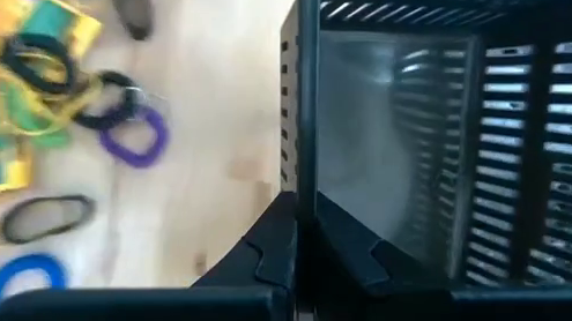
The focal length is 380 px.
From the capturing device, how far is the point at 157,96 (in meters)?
0.293

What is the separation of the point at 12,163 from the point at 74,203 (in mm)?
49

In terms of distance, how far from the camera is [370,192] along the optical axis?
19.8cm

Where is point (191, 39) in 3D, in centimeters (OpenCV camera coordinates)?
(-7.9, -10.1, 30.7)

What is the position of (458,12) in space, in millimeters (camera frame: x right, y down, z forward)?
(77, -67, 169)

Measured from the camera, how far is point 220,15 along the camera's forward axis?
0.316m

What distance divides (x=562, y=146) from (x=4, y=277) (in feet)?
1.096

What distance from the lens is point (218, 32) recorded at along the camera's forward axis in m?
0.314

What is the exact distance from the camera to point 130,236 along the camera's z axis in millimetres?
274

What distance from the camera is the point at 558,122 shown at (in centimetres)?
16.8

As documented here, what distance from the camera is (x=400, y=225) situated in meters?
0.205

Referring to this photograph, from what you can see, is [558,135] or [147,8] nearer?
[558,135]

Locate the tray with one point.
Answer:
(297, 179)

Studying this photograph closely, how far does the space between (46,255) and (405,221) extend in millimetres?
241

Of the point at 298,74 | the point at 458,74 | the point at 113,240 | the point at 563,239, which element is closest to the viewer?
the point at 298,74

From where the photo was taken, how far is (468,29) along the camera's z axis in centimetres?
19.4

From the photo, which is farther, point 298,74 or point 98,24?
point 98,24

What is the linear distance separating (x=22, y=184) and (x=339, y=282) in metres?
0.256
